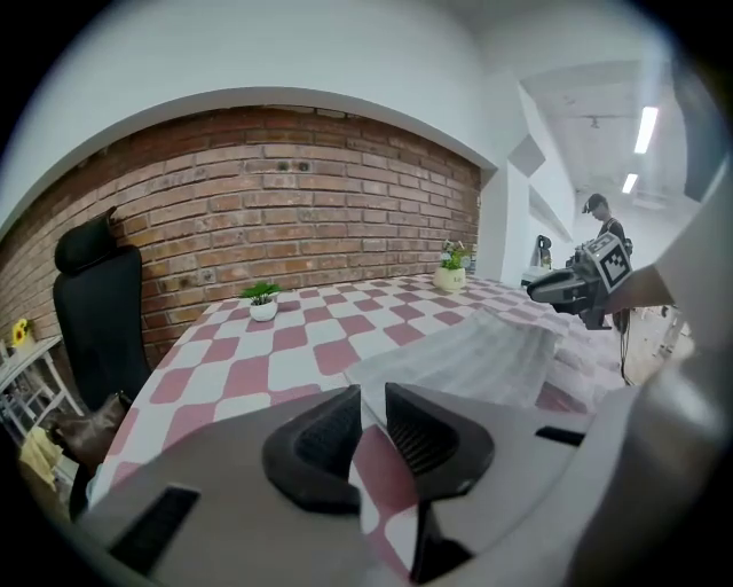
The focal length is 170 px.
As seen in the photo, which lies farther from the camera: the spot at pixel <467, 263> or the spot at pixel <236, 383>? Answer in a sentence.

Between the spot at pixel <467, 263> and the spot at pixel <236, 383>, the more distant from the lens is the spot at pixel <467, 263>.

Pick the nearer of the spot at pixel <323, 326> and the spot at pixel <528, 257>. Answer in a sentence.

When the spot at pixel <323, 326> and the spot at pixel <528, 257> are compared by distance to the camera, the closer is the spot at pixel <323, 326>.

what is distance between the spot at pixel <462, 175> and the spot at pixel <528, 257>
I need it in m. Answer in a sentence.

The actual distance between the spot at pixel <462, 175> and the spot at pixel <528, 257> is close to 1.502 metres.

What is the depth value of the spot at pixel <462, 175>? I need it in m. Answer in a sentence.

The distance between the camera and the spot at pixel <462, 175> comes out to 0.828 metres.

The spot at pixel <397, 267> — depth? I need it in m. Answer in a sentence.

Looking through the camera, the spot at pixel <397, 267> is about 0.802 metres away.

Depth to the spot at pixel <312, 272>, please. I need it in m. Answer in a sentence.

Seen from the camera, the spot at pixel <312, 272> lies at a depth of 0.635 metres.

I'm wondering how far the spot at pixel <236, 383> is from the spot at pixel <312, 272>. I need it in m. Answer in a sentence.

In the real scene, the spot at pixel <312, 272> and the spot at pixel <236, 383> are separated by 0.494 metres, point to point.

